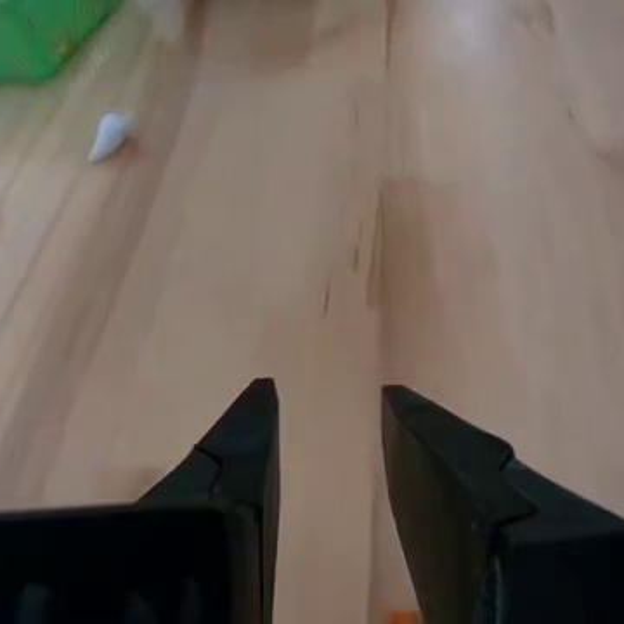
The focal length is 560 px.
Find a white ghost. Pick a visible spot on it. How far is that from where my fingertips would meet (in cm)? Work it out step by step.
Where the fingertips would meet: pixel (360, 415), depth ≈ 11.0 cm
White ghost: pixel (115, 123), depth ≈ 30.6 cm
Ahead = object depth − fingertip depth = 30.6 − 11.0 = 19.6 cm
Right of the fingertips ≈ -11.6 cm
Down from the fingertips ≈ -12.5 cm
Total distance = √(ahead² + right² + down²) = √(19.6² + (-11.6)² + (-12.5)²) = 26.0 cm
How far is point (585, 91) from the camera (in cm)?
27.0
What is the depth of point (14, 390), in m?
0.221
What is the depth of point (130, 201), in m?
0.278
